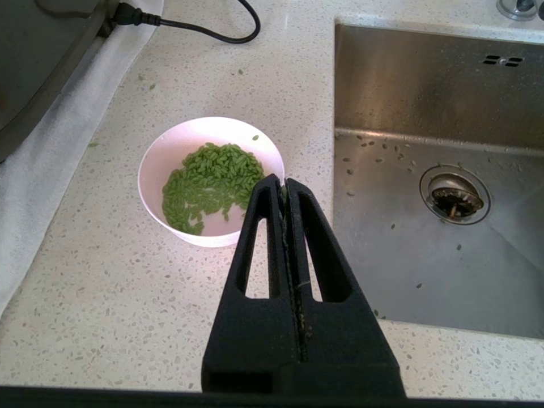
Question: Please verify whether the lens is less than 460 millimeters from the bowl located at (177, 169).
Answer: Yep

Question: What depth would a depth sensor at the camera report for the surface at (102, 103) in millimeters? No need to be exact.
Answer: 384 millimeters

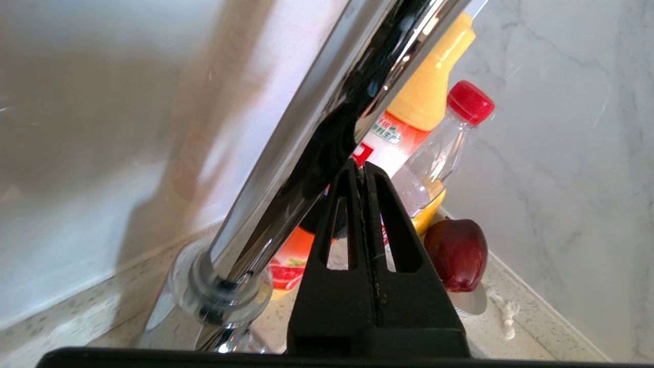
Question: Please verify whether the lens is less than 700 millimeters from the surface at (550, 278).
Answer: Yep

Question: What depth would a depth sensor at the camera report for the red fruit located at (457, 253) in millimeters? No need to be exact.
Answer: 368 millimeters

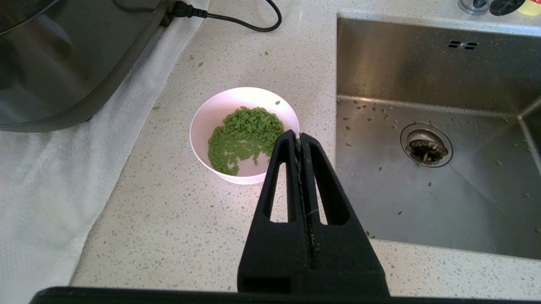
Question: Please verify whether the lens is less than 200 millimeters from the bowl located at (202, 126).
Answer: Nope

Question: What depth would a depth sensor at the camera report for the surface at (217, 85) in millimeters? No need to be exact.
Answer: 393 millimeters

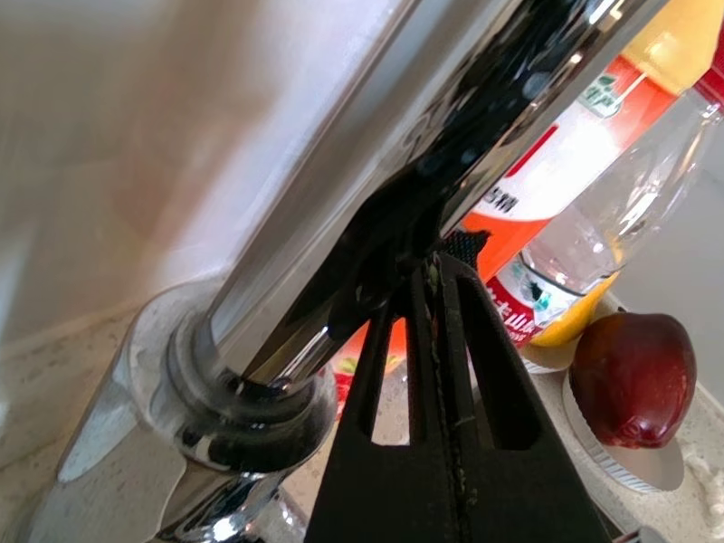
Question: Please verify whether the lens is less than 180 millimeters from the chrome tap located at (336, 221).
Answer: Yep

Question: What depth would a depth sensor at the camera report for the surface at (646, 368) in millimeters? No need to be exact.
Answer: 340 millimeters

